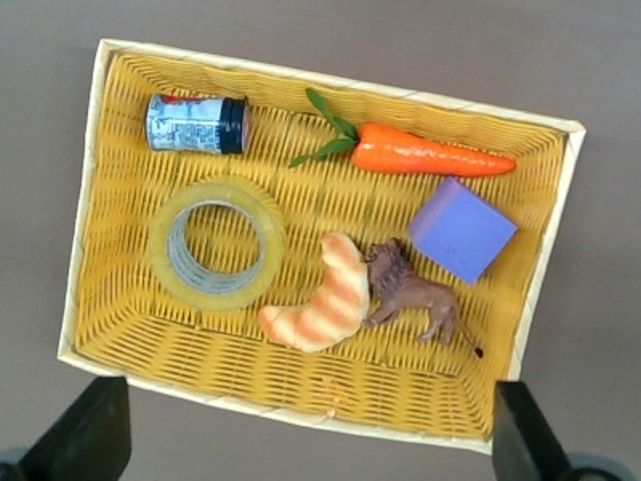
**Which side is the tape on compared to the carrot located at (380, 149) in the image, right or left?**
left

**I need the image direction: is the yellow basket located at (380, 383) up or down from the carrot in this shot?**
down

**Given a maximum fingertip travel of 10 inches, is the purple block located at (459, 230) out of reach of the gripper?**
Yep

